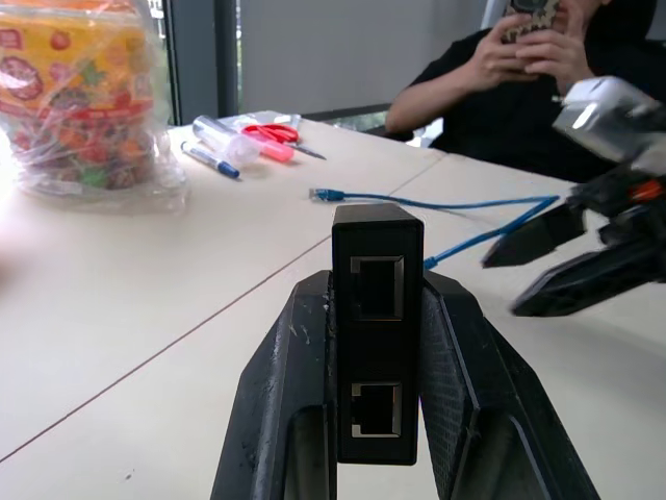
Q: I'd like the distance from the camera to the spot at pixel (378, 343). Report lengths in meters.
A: 0.087 metres
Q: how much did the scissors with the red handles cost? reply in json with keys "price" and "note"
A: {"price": null, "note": "can't tell the price from a photo"}
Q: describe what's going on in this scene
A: a gripper is holding a black piece with two ports above a pale tabletop, with another black gripper off to the right near a blue cable. further back there's a colorful container in clear plastic, plus a pen, scissors and a few other small things. someone in a dark top sits across the table holding up a phone.
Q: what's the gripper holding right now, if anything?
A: it's holding a small black block with two square network-style ports on the front.
